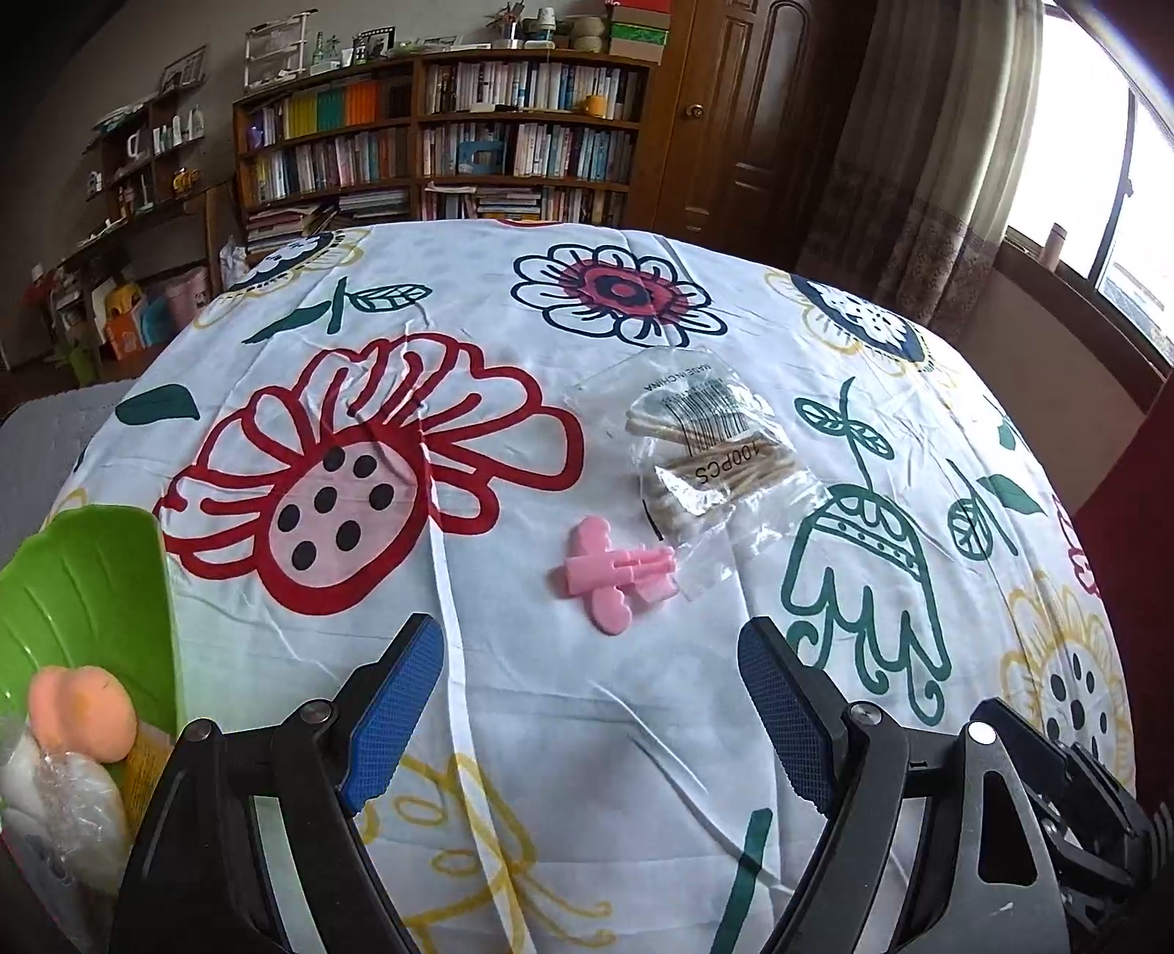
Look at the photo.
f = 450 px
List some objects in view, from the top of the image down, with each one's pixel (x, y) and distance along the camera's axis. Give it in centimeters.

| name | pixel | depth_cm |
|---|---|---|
| clear plastic bag | [721, 481] | 18.1 |
| pink plastic toy | [595, 572] | 15.5 |

